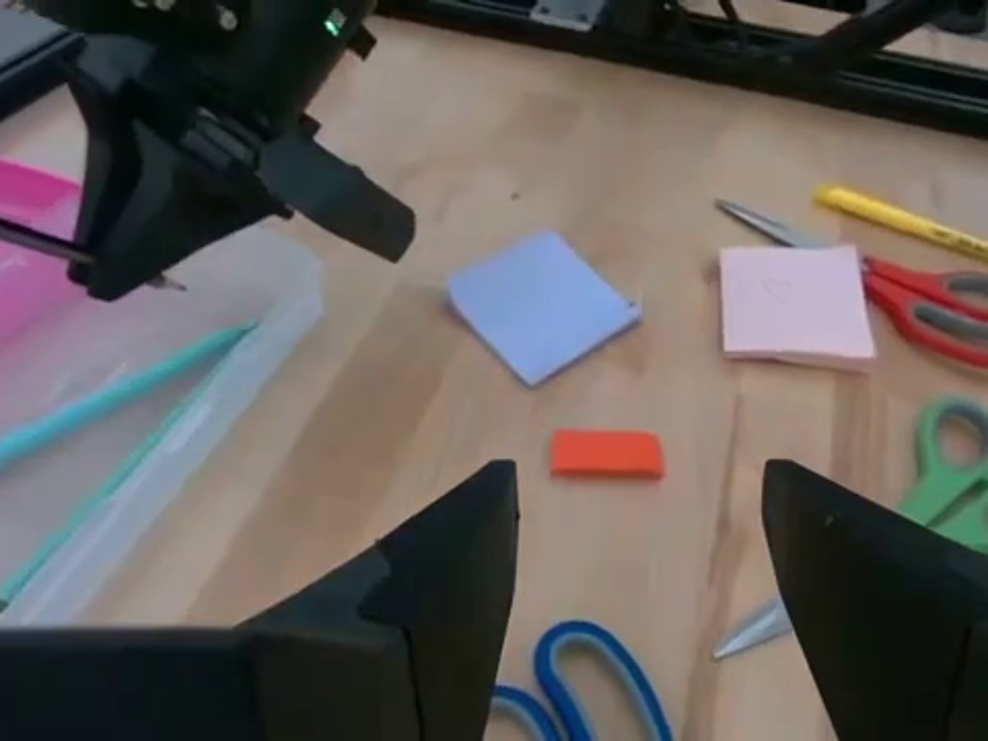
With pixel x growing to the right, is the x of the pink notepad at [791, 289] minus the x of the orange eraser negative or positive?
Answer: positive
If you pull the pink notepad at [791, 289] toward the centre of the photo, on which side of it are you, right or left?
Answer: left
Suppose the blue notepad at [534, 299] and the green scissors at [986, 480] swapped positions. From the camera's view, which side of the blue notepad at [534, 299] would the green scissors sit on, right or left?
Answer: left
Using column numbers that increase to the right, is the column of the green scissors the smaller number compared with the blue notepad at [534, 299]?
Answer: no
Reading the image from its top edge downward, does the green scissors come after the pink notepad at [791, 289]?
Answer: yes
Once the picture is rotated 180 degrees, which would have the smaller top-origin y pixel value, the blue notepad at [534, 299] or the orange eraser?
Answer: the orange eraser
